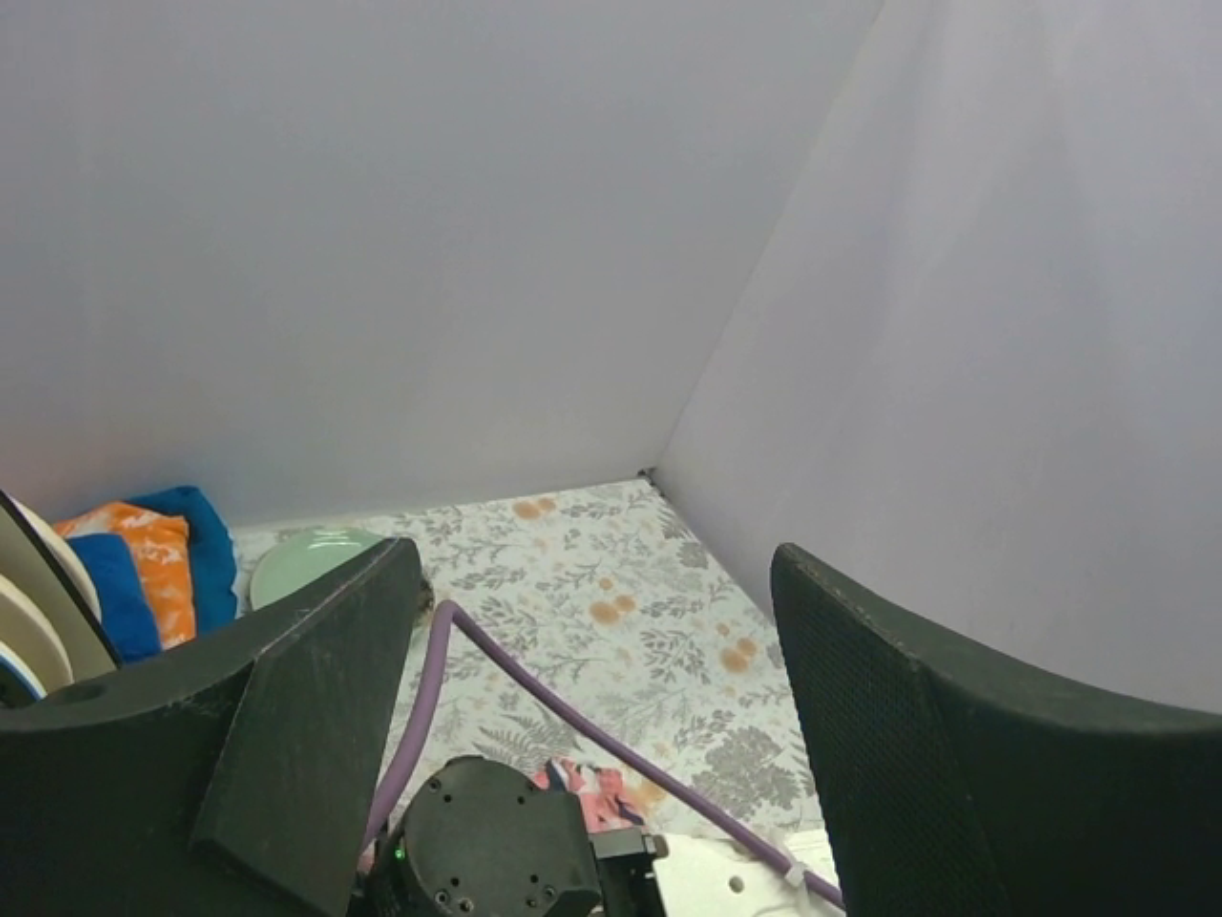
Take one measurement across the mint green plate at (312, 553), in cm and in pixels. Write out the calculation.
Physical size ≈ 14.7 cm
Edges: (251, 588), (355, 527)
Apparent size = √((355 - 251)² + (588 - 527)²) = 121 px
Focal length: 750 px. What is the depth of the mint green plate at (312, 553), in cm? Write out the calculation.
Distance from the camera = focal length × physical size / apparent size = 750 × 14.7 / 121 = 91.1 cm
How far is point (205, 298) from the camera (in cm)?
70.7
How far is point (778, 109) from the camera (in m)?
0.93
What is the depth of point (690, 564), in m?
1.12
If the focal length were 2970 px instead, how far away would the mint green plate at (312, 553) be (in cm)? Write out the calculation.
Distance from the camera = focal length × physical size / apparent size = 2970 × 14.7 / 121 = 360.8 cm
